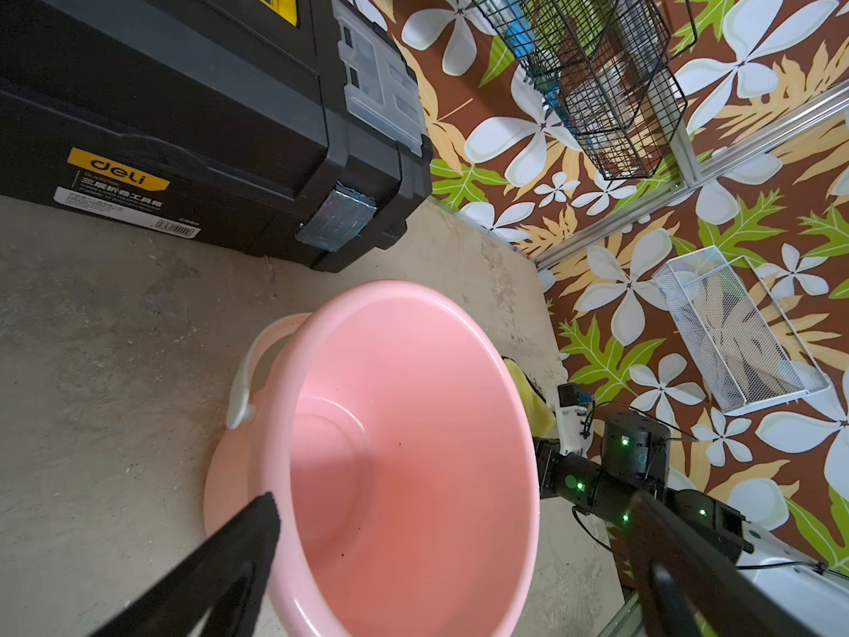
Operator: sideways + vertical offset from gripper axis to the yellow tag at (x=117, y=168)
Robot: left: 23.0 centimetres, up: 6.1 centimetres
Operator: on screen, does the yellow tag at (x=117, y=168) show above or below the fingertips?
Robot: above
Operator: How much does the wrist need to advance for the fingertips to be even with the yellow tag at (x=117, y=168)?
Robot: 19.5 centimetres
